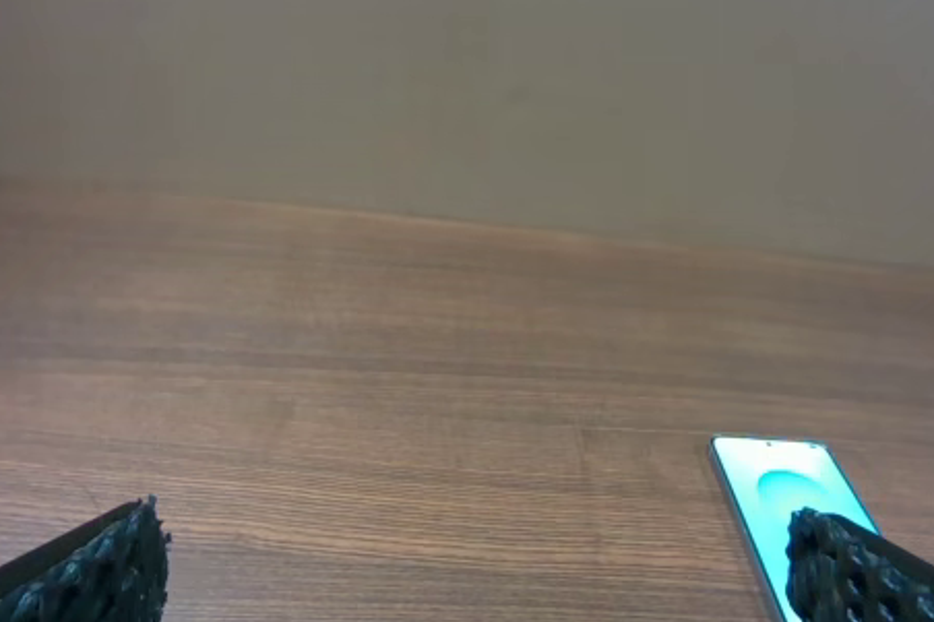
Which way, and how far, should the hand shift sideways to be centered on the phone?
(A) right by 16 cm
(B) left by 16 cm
(A) right by 16 cm
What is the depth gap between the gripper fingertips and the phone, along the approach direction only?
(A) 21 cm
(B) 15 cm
(A) 21 cm
